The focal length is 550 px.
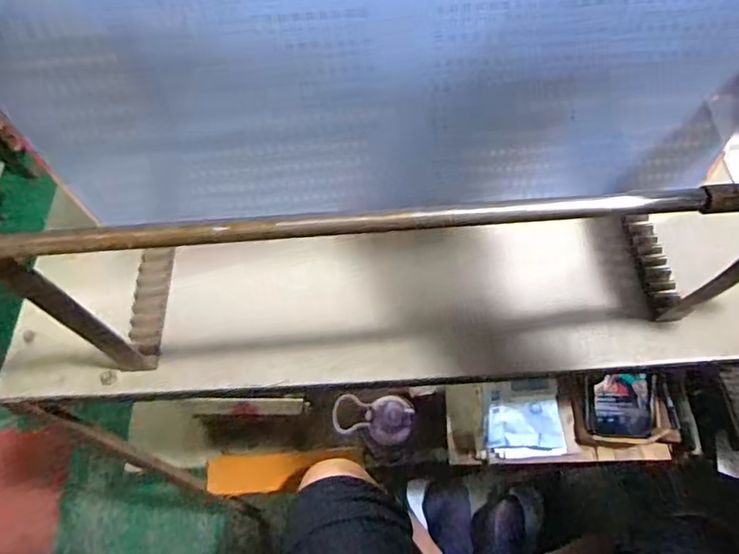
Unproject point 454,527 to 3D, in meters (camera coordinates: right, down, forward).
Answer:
(0.165, 0.480, 1.032)

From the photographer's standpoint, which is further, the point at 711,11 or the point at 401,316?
the point at 401,316

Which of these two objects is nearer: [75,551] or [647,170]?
[647,170]

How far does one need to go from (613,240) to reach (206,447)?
0.713 metres

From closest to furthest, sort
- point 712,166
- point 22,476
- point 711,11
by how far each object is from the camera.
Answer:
point 711,11
point 712,166
point 22,476

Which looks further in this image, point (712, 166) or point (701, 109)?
point (712, 166)

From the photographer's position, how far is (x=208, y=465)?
0.889 metres

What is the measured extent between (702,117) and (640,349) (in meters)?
0.200

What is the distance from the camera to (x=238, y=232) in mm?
279

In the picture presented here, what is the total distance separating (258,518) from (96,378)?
0.714 meters

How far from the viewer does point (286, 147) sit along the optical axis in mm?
518

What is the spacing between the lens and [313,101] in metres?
0.487

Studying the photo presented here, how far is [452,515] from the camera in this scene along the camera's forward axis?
3.418 feet

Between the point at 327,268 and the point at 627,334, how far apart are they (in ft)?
0.941

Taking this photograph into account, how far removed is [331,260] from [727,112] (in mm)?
366

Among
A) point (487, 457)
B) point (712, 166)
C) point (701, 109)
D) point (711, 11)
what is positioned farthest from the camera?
point (487, 457)

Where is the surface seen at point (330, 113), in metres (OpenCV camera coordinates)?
(-0.034, -0.146, 0.495)

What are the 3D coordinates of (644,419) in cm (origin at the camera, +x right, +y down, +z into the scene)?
(33.0, 17.1, 62.4)

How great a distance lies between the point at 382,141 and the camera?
0.505 meters

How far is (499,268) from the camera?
1.654 feet

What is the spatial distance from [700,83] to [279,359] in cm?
41.8

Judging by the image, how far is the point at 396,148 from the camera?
506 millimetres

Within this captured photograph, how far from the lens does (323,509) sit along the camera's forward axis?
1.082 meters
